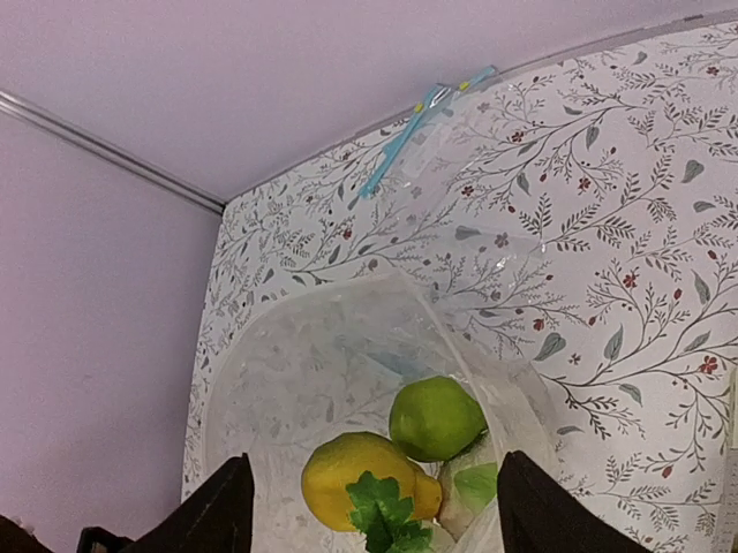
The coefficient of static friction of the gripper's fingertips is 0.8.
**Question:** distance camera the blue strip seen at [421, 115]
**Answer:** 20.9 inches

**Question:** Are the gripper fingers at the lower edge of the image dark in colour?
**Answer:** Yes, they are dark.

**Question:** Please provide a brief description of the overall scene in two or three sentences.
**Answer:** A translucent plastic bag containing yellow-orange and green items that resemble produce lies on a white surface with a floral pattern. A blue strip with small yellow marks is near the top of the scene, and pale lilac surfaces border the area. Dark gripper fingers are visible along the lower edge.

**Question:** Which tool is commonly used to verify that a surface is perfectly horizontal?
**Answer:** A spirit level.

**Question:** Find the real distance, not the image one, between the blue strip seen at [421, 115] and the spot at pixel [608, 275].
**Answer:** 13.6 inches

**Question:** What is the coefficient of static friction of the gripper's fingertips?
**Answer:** 0.8

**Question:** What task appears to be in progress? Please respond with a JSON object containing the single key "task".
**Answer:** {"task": "reaching toward a plastic bag of produce-like items, possibly to handle it or its contents"}

**Question:** What's the range from the camera to the spot at pixel [128, 360]?
**Answer:** 25.8 inches

